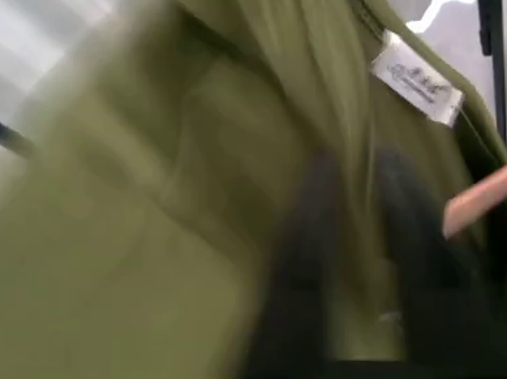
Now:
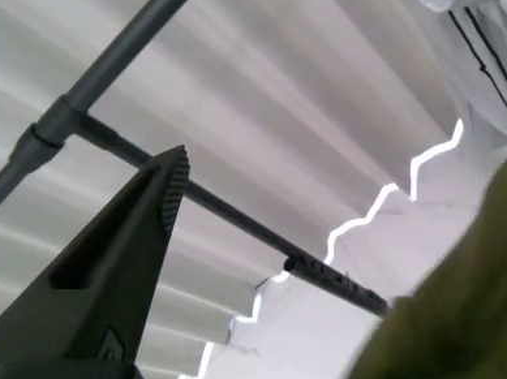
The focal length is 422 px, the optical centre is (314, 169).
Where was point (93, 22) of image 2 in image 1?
out of view
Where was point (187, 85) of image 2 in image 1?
[21, 31]
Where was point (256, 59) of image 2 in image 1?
[107, 13]
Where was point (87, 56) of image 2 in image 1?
out of view
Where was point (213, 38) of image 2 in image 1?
out of view
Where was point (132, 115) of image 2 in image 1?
out of view
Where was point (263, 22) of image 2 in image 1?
out of view
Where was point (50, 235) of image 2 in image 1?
out of view
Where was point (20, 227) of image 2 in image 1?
out of view
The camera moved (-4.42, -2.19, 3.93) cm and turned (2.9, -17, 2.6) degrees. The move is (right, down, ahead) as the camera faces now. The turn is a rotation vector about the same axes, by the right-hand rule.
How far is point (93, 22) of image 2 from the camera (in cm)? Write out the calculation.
Same point in image 1: out of view, so can't triangulate
Estimated depth ≈ 89.5 cm
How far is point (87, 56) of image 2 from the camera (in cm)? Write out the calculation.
Same point in image 1: out of view, so can't triangulate
Estimated depth ≈ 92.7 cm
